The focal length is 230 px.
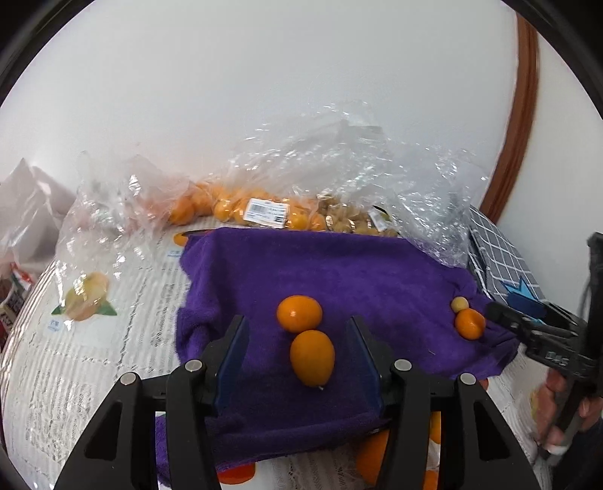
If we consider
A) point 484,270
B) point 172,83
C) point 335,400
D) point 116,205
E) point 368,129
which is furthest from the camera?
point 368,129

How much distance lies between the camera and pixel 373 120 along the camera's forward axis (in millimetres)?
360

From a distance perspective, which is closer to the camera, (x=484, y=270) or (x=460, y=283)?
(x=460, y=283)

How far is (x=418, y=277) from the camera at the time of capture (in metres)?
0.295

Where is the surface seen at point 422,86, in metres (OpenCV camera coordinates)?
(0.247, -0.352, 0.316)

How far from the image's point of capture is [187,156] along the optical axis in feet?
1.106

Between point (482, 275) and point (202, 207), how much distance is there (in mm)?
466

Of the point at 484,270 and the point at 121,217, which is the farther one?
the point at 484,270

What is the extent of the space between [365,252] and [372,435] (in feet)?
0.734

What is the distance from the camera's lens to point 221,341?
0.092m

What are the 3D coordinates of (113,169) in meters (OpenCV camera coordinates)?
(-0.349, -0.172, 0.307)

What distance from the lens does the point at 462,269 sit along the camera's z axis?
27.2 centimetres

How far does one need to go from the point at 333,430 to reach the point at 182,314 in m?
0.117

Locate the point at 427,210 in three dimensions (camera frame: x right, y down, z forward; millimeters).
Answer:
(204, -81, 324)

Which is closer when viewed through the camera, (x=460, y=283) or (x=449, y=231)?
(x=460, y=283)

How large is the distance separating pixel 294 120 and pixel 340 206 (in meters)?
0.164

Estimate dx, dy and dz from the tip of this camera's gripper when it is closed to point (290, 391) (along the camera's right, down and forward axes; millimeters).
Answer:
(-6, 57, 15)

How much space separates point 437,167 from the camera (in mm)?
250

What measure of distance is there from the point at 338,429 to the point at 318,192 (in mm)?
327

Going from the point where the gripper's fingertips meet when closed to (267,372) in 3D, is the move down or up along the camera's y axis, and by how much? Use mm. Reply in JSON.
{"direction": "down", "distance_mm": 47}

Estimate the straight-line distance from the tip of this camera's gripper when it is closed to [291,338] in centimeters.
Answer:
6.2

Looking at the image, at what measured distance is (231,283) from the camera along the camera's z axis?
216 mm

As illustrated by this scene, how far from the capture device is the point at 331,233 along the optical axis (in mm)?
279

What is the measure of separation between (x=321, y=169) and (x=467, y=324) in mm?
308

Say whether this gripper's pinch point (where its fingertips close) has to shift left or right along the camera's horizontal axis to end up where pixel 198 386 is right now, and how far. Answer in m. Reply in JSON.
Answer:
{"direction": "left", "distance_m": 0.035}

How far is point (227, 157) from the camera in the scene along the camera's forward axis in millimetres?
340

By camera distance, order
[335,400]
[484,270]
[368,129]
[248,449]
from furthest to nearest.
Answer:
[368,129] → [484,270] → [335,400] → [248,449]
